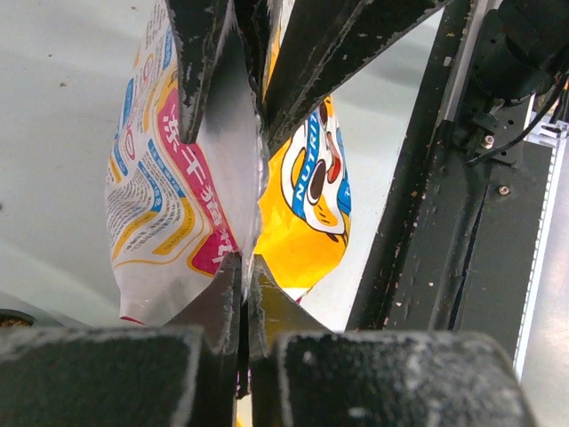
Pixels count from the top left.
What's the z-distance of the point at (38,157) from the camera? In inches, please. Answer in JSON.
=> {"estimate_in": 15.8}
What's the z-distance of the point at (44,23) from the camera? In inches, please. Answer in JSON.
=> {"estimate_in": 18.0}
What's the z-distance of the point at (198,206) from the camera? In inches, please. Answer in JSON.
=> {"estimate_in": 6.1}
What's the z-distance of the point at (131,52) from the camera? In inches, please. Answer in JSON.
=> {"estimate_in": 17.7}
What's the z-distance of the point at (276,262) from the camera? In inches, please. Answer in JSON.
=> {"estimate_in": 6.6}
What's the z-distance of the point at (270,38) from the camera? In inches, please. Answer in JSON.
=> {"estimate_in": 4.8}
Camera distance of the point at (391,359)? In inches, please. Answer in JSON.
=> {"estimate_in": 1.3}
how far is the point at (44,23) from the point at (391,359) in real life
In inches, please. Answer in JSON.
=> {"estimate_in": 23.0}
